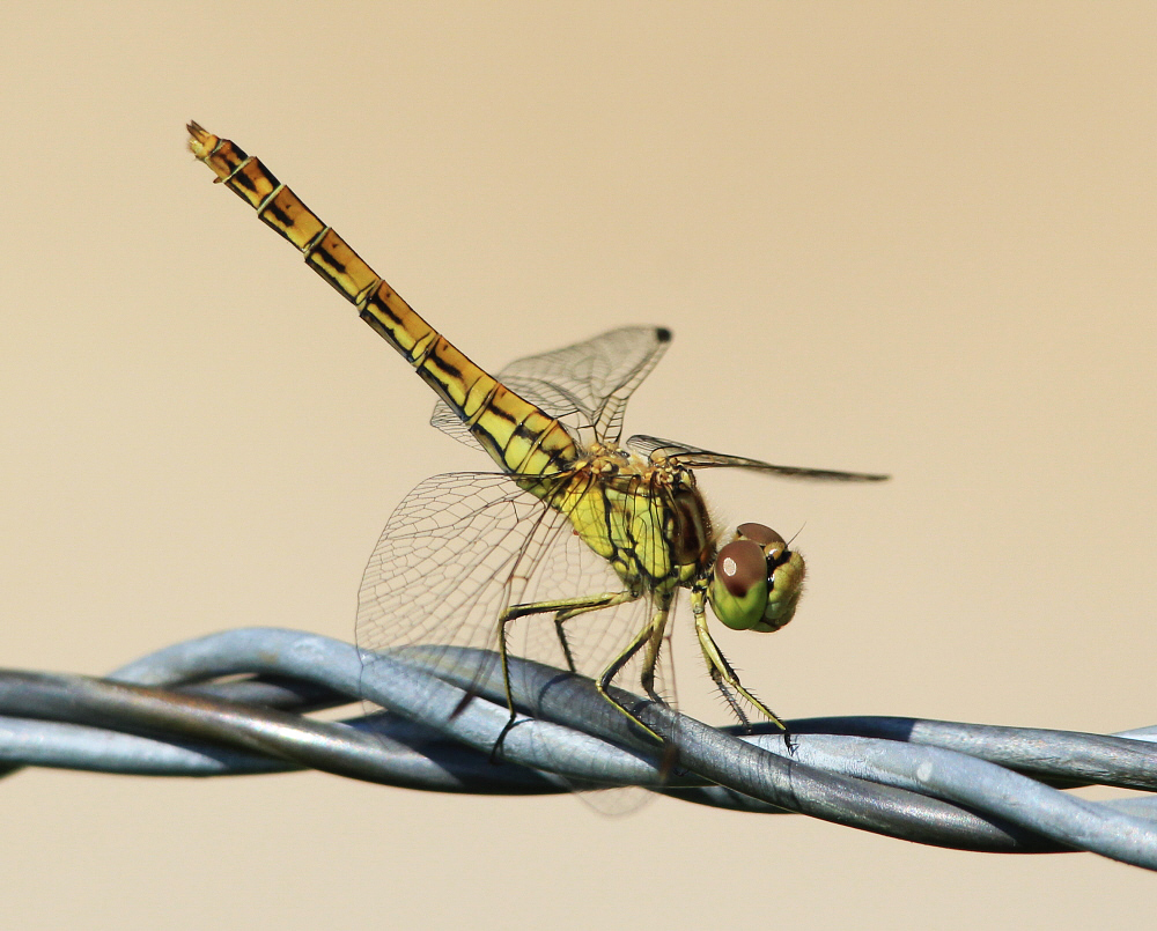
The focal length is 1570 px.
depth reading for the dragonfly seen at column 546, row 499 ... 7.5 centimeters
